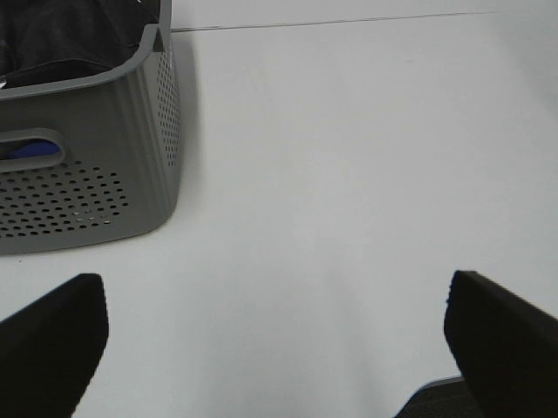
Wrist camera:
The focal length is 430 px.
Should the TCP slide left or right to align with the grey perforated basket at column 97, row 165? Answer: Left.
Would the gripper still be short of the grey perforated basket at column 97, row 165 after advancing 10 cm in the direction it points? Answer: Yes.
